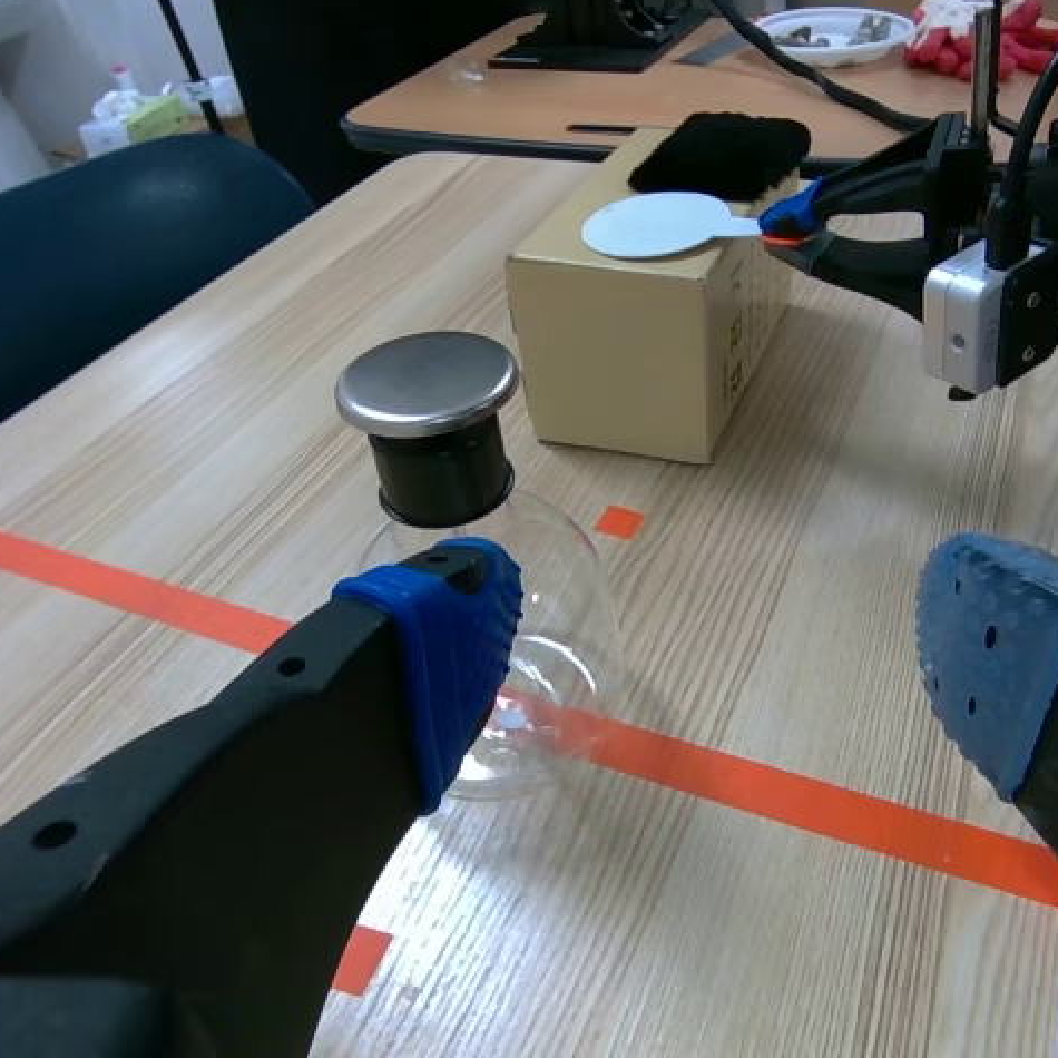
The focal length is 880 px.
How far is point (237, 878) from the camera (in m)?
0.079
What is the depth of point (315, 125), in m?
1.207
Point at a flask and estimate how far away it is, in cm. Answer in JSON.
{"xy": [424, 395], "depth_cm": 23.0}
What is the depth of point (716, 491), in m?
0.431
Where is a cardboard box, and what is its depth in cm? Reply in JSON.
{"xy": [640, 350], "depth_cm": 41.1}
